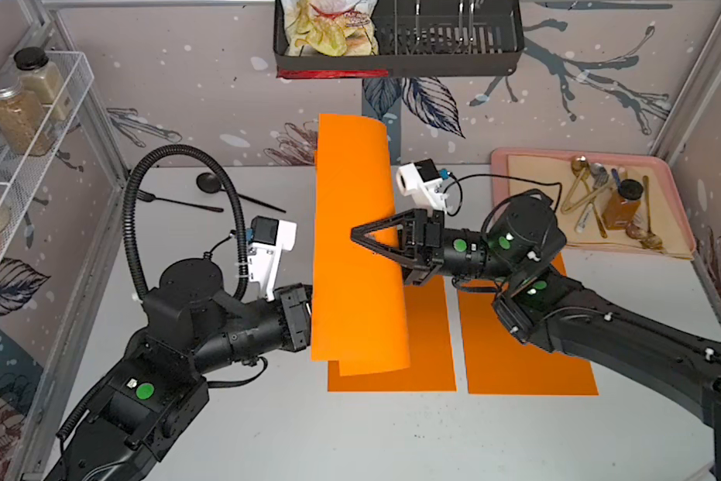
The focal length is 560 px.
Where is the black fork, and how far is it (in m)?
(143, 196), 1.198 m
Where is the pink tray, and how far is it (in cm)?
(500, 158), 124.4 cm
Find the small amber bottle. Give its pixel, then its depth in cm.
(621, 211), 107.2 cm
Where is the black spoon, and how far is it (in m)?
(207, 183), 1.184 m
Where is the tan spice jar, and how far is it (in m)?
(36, 73), 0.815 m
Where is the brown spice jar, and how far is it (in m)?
(19, 112), 0.760 m
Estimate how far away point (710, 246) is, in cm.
110.0
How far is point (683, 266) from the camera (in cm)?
106.9
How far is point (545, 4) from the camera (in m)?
1.020
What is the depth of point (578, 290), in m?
0.618
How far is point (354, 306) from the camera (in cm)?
60.5
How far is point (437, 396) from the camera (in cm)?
90.7
